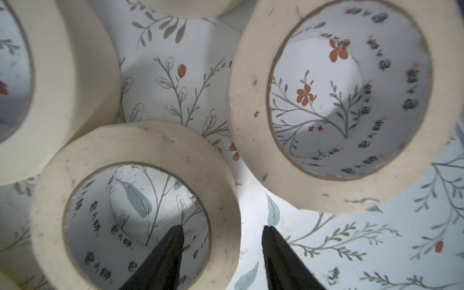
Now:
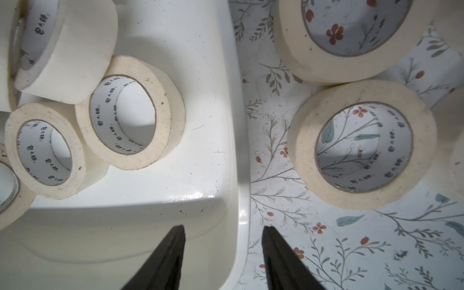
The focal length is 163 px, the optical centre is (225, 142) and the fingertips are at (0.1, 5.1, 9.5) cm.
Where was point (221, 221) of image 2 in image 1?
out of view
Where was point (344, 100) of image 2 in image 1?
[57, 195]
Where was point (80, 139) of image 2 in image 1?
out of view
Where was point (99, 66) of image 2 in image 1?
out of view
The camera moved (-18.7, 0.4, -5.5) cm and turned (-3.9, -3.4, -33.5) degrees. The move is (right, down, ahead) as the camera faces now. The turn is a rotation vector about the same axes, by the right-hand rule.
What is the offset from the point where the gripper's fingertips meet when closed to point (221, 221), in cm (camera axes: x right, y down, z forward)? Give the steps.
Same point in image 1: out of view, so can't triangulate
Depth by eye ≈ 20.4 cm
Right of the camera ≈ -0.5 cm
Down from the camera ≈ 9.1 cm
From the fingertips = (right, down, depth) - fingertips = (-0.5, 9.1, 20.4) - (0.1, 5.1, 9.5) = (-0.6, 4.0, 10.9) cm
Between the fingers? no
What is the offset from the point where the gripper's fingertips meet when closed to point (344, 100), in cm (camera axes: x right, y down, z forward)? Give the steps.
Same point in image 1: (57, 195)
Lens distortion: small
With the camera's turn undone = (57, 195) rotated by (3.9, 3.4, 33.5) degrees = (77, 89)
Shift in x = 77 - 344 = -267 px
Pixels from centre = 77 - 225 = -148 px
Depth = (focal length × move right - pixels from centre × move ahead) / shift = (163 × (-18.7) - (-148) × (-5.5)) / (-267) = (-3048.1 - 814) / (-267) = -3862.1 / (-267) = 14.5 cm
Right of the camera ≈ 10.6 cm
Down from the camera ≈ -3.5 cm
From the fingertips = (right, down, depth) - fingertips = (10.6, -3.5, 14.5) - (0.1, 5.1, 9.5) = (10.5, -8.6, 5.0) cm
Between the fingers? no
